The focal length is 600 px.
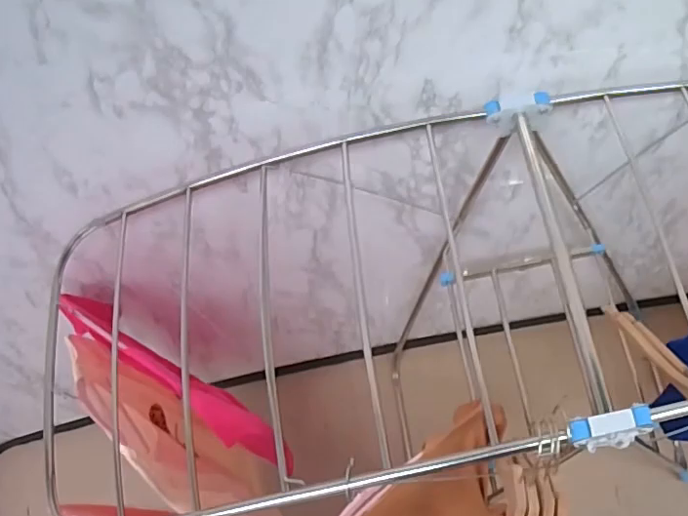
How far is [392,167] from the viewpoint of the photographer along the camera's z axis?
3.134 ft

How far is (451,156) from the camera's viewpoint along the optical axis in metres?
0.935

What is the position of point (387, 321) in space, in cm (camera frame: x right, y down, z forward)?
(10.6, 15.3, 144.5)

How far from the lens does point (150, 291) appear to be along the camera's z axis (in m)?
1.189

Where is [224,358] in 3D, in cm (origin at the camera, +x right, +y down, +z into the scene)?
(-29.7, 22.3, 144.0)

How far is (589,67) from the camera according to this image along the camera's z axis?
76.0 cm

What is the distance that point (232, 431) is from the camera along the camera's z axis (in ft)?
3.261

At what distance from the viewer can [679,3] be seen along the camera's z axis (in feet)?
2.127

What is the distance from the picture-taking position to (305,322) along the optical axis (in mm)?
1370

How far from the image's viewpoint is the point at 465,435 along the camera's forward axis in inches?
29.34

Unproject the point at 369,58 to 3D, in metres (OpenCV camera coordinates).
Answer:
(0.015, -0.259, 0.760)

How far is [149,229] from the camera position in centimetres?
100.7
